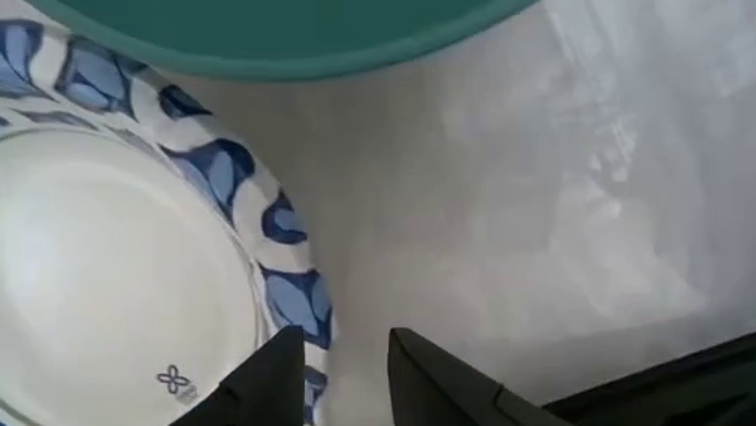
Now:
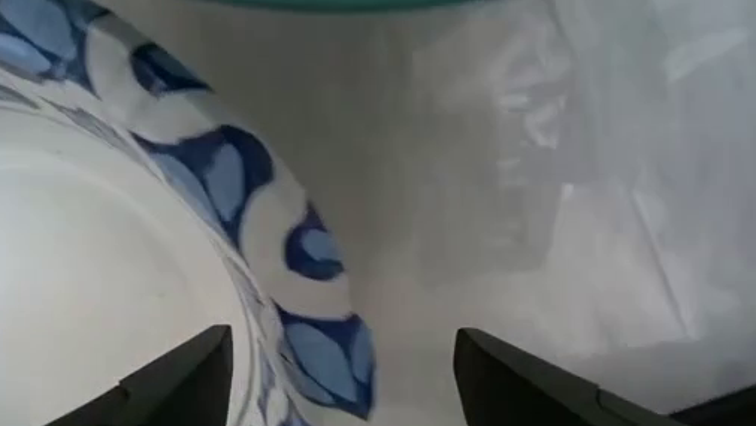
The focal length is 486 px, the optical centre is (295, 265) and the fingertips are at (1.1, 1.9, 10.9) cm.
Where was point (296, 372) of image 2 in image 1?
[277, 316]
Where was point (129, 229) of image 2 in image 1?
[159, 218]
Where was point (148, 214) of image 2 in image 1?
[174, 206]
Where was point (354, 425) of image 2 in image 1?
[318, 353]
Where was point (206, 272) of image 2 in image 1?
[218, 252]
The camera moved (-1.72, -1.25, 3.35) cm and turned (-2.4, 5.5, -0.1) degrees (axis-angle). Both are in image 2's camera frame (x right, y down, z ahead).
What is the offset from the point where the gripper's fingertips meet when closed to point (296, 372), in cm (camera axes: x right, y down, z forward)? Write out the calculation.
Match in image 1: (277, 316)
Lens distortion: small
Without the rotation = (277, 316) rotated by (2.4, -5.5, 0.1) degrees = (230, 296)
Shift in y = 296 - 372 = -76 px
Pixels from centre = 296 - 265 = 31 px
Depth = (focal length * move down - pixels from centre * move ahead) / shift = (486 * (-1.25) - 31 * 3.35) / (-76) = (-607.5 - 103.85) / (-76) = -711.35 / (-76) = 9.4 cm
Right of the camera = (x - centre x) * depth / focal length = (296 - 295) * 9.4 / 486 = 0.0 cm
Down from the camera = (y - centre y) * depth / focal length = (372 - 265) * 9.4 / 486 = 2.1 cm
Offset = (right, down, depth) - fingertips = (0.0, 2.1, 9.4) - (1.1, 1.9, 10.9) = (-1.1, 0.2, -1.5) cm
Between the fingers? yes
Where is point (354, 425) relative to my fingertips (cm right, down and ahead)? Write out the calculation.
Match in image 1: (318, 353)
Lens distortion: small
Without the rotation = (318, 353) rotated by (2.4, -5.5, 0.1) degrees = (271, 332)
Shift in y = 332 - 425 = -93 px
Pixels from centre = 332 - 265 = 67 px
Depth = (focal length * move down - pixels from centre * move ahead) / shift = (486 * (-1.25) - 67 * 3.35) / (-93) = (-607.5 - 224.45) / (-93) = -831.95 / (-93) = 8.9 cm
Right of the camera = (x - centre x) * depth / focal length = (354 - 295) * 8.9 / 486 = 1.1 cm
Down from the camera = (y - centre y) * depth / focal length = (425 - 265) * 8.9 / 486 = 2.9 cm
Offset = (right, down, depth) - fingertips = (1.1, 2.9, 8.9) - (1.1, 1.9, 10.9) = (0.0, 1.0, -2.0) cm
Between the fingers? yes
